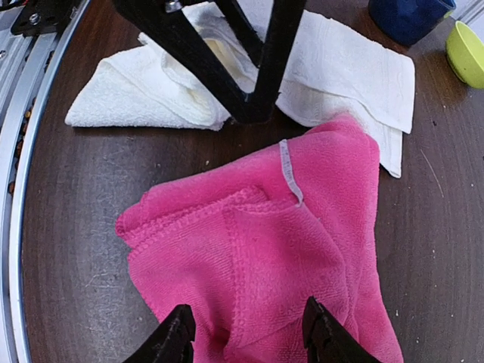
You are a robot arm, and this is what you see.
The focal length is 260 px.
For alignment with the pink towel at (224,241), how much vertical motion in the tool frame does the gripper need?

Up by 1.1 cm

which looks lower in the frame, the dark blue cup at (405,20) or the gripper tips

The gripper tips

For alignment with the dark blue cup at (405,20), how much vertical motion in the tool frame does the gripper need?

Up by 16.9 cm

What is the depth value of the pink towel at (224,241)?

12.1 cm

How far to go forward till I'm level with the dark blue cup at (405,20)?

20.9 cm

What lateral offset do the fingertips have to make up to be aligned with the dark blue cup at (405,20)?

Right by 18.2 cm

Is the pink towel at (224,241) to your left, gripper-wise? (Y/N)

Y

